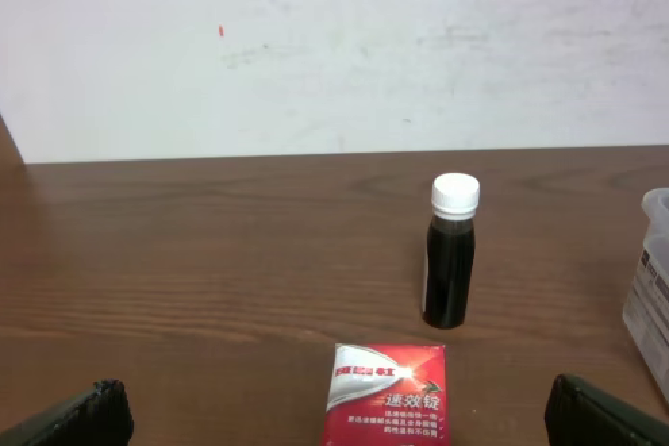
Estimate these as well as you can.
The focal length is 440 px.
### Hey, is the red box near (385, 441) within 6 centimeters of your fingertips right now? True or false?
False.

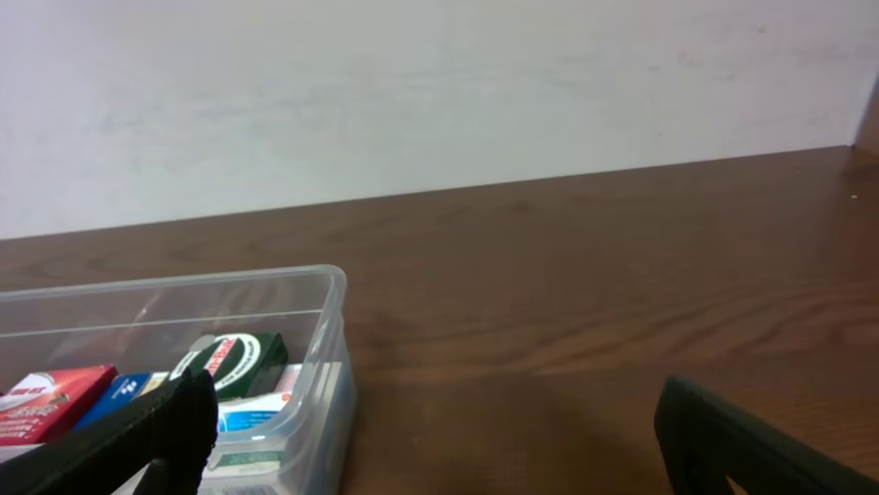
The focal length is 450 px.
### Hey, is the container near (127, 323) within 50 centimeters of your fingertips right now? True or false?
True.

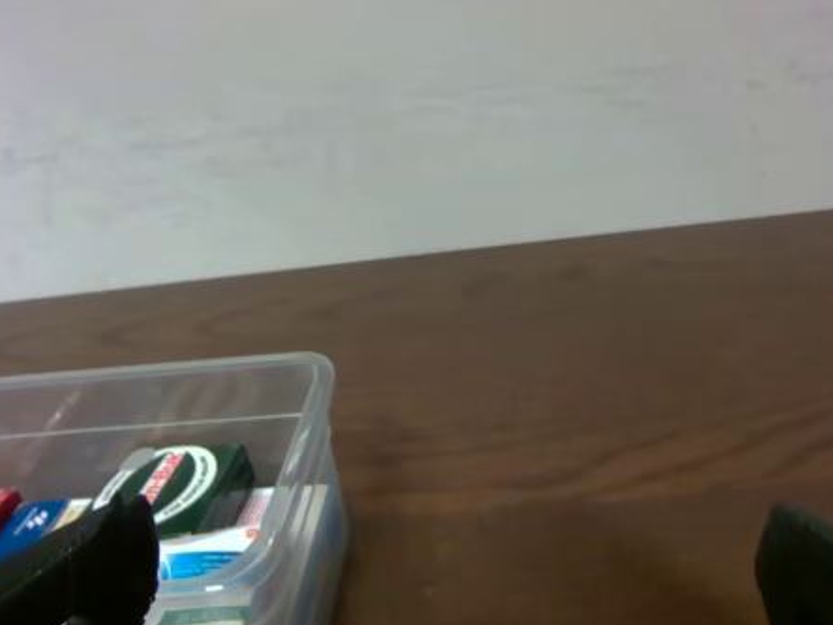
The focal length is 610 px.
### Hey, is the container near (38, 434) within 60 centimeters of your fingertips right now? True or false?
True.

